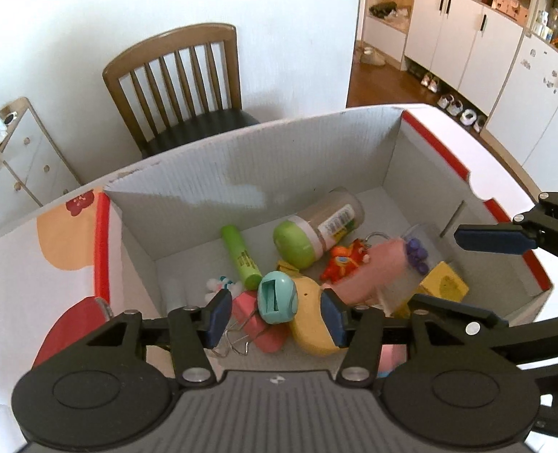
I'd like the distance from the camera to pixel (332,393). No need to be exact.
About 0.05 m.
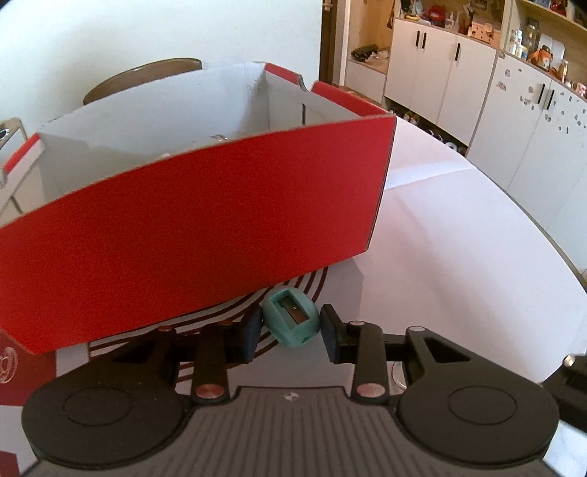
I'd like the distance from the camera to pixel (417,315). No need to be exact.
About 0.18 m.
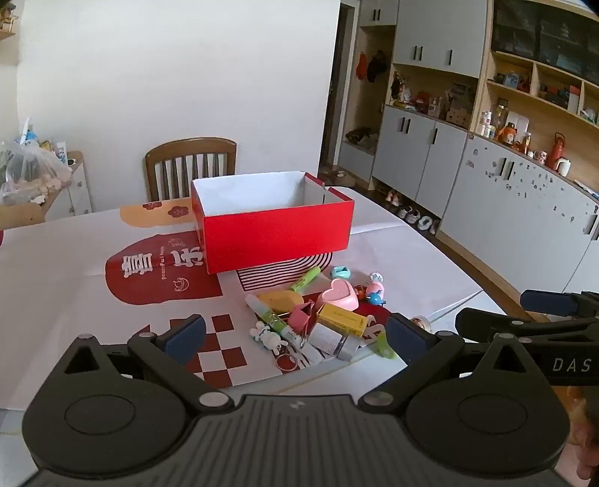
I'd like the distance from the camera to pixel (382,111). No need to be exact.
About 2.54 m.
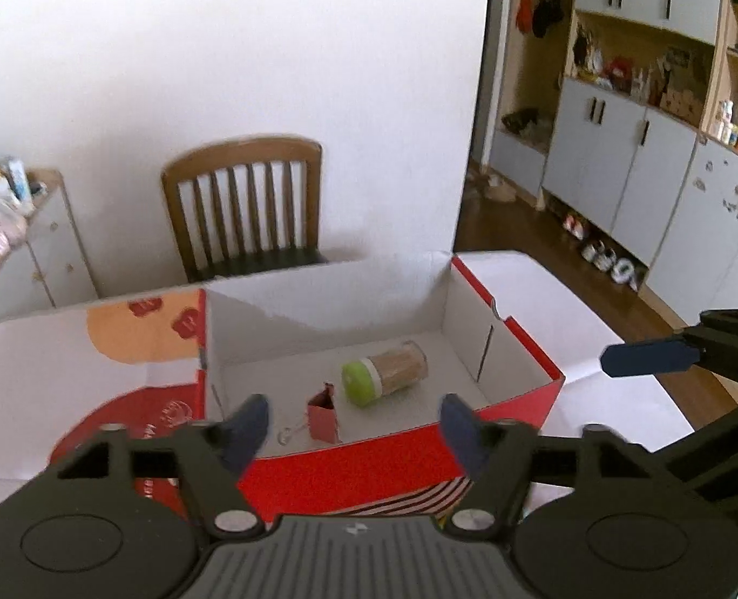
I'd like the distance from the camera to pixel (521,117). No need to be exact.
About 2.65 m.
